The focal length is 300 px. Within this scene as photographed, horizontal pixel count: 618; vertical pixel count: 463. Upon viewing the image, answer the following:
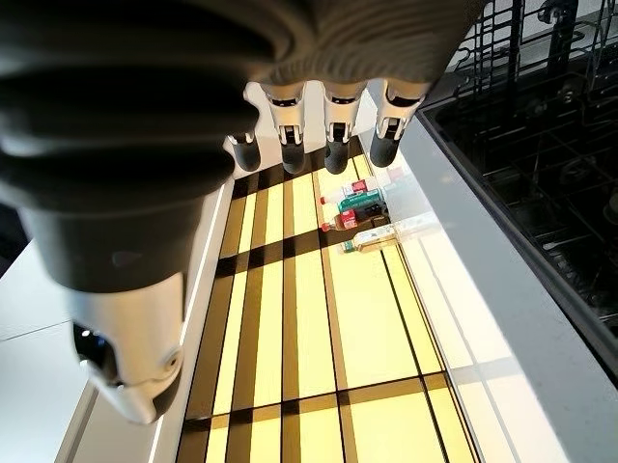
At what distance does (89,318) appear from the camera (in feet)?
0.225

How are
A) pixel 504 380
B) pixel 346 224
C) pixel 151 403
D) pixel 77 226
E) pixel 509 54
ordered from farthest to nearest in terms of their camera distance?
pixel 346 224
pixel 509 54
pixel 504 380
pixel 151 403
pixel 77 226

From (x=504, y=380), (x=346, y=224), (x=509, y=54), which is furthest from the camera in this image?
(x=346, y=224)

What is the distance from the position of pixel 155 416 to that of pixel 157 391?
0.48 inches

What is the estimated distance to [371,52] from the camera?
0.072 metres

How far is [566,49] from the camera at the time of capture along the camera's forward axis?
443 mm

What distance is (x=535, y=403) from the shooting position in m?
0.176

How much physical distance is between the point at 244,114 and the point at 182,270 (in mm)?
39

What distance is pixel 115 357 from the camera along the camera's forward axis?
0.244 feet

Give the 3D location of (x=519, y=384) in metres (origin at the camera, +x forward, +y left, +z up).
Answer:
(0.186, -0.137, -0.085)

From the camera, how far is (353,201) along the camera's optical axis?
3.253 ft

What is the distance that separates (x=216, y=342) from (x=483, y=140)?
2.935ft

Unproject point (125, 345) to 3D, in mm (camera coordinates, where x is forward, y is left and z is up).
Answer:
(74, 41, -24)

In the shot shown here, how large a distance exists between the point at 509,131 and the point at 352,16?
589 millimetres

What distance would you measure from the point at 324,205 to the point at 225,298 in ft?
1.578

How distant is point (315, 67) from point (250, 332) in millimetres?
961

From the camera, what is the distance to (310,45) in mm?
68

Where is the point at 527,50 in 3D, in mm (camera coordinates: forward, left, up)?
(439, -335, 279)

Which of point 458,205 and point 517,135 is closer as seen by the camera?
point 458,205

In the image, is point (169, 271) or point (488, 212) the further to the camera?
point (488, 212)

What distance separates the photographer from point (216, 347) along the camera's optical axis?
0.987 meters

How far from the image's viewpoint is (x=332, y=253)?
1027 millimetres

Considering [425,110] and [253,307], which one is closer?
[425,110]
